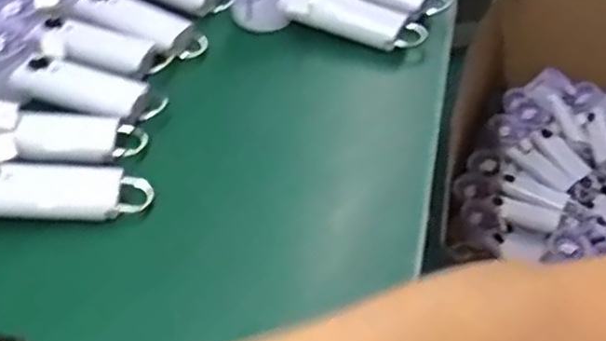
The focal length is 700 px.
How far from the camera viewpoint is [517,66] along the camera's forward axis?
5.494ft

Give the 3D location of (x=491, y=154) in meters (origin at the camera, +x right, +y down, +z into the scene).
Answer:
(0.344, -0.030, 1.300)

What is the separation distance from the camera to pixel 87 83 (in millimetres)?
615

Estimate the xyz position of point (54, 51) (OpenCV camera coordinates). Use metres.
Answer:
(-0.227, -0.108, 0.623)

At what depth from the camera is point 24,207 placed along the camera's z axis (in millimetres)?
512

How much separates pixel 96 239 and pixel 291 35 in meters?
0.305

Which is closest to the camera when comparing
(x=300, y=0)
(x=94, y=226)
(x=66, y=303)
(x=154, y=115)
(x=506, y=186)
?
(x=66, y=303)

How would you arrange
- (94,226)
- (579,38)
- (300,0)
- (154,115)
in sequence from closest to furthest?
(94,226) < (154,115) < (300,0) < (579,38)

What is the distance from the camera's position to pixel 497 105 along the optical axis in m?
1.504

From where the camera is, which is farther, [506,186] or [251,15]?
[506,186]

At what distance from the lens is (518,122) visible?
1334mm

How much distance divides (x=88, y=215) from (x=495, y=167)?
925mm

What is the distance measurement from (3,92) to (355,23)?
33.1 centimetres

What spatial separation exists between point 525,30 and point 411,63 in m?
0.969

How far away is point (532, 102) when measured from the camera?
4.501 ft

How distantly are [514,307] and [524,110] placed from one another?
42.96 inches

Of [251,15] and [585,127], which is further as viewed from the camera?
[585,127]

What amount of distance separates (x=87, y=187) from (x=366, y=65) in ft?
0.963

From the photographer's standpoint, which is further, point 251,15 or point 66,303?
point 251,15

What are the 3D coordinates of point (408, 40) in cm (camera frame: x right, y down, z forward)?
(9.9, -12.3, 66.8)

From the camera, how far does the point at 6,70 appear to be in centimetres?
60.5

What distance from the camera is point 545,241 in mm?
1244

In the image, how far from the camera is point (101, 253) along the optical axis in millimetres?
497
